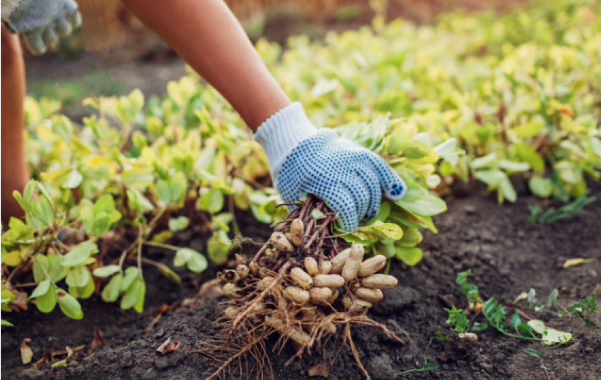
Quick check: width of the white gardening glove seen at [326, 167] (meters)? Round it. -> 0.09 m
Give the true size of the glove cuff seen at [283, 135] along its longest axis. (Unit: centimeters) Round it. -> 9 cm
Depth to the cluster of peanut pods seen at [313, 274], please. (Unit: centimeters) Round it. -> 61 cm
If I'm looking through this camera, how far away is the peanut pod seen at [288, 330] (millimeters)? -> 617 mm
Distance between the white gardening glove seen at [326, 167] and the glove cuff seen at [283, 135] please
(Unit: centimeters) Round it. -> 6 cm
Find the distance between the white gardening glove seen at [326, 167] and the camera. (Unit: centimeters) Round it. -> 71 cm
